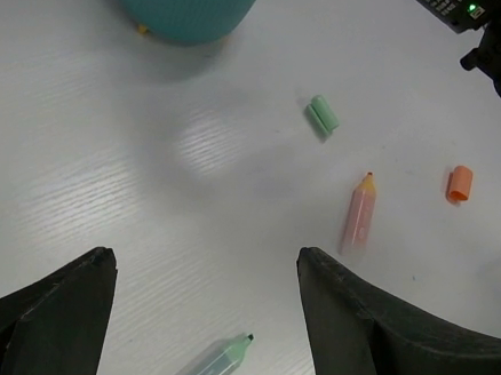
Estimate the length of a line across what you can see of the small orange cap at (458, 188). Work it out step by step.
Real size ≈ 4.6 cm
Opposite edges: (456, 201), (463, 165)
Size in the image = sqrt((463 - 456)^2 + (201 - 165)^2) = 37 px
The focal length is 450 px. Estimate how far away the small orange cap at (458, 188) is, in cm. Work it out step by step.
Distance from the camera = focal length * real size / size in the image = 450 * 4.6 / 37 = 55.9 cm
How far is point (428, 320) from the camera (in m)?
0.08
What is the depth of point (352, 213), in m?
0.47
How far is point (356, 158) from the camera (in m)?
0.50
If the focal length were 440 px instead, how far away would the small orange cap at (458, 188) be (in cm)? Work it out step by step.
Distance from the camera = focal length * real size / size in the image = 440 * 4.6 / 37 = 54.7 cm
